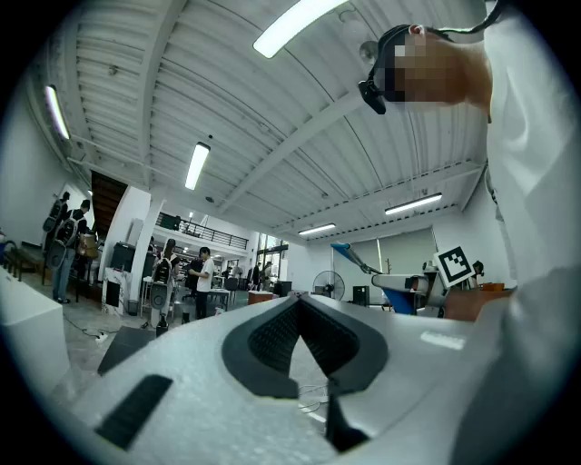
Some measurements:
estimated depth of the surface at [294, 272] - 18.0 ft
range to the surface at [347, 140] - 5.2 ft
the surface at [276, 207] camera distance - 11.3 ft
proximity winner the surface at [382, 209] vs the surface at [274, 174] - the surface at [274, 174]
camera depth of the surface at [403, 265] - 11.5 ft
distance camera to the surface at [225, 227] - 18.3 ft
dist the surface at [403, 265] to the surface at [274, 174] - 14.5 ft
